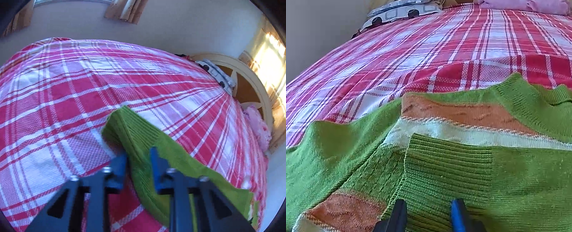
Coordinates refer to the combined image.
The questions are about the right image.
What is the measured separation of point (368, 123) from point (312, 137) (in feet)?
0.240

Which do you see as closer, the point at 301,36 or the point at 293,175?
the point at 293,175

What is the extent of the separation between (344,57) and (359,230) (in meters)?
0.680

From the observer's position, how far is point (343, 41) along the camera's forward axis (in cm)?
184.8

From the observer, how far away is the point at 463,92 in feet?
0.706

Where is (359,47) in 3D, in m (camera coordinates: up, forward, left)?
(0.291, 0.723, 0.276)

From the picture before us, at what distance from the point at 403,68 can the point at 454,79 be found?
0.452 ft

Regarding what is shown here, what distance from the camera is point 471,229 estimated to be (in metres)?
0.077

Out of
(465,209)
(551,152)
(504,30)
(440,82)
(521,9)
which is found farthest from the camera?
(521,9)

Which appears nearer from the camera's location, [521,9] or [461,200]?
[461,200]

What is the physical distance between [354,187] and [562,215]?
0.154 meters

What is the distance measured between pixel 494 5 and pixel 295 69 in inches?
64.94

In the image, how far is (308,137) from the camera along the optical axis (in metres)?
0.202

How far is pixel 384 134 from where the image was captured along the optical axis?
183 mm

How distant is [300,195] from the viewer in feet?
0.488

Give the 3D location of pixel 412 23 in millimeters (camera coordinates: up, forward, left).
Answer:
(463, 879, 77)

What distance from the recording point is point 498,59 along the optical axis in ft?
0.868

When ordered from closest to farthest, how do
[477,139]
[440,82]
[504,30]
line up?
1. [477,139]
2. [440,82]
3. [504,30]

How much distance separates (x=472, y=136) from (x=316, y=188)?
150 mm

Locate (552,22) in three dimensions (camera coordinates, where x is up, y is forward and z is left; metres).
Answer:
(0.394, 0.574, -0.469)

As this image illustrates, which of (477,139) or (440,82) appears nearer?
(477,139)

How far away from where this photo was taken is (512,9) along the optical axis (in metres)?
0.884

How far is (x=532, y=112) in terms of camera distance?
0.167m
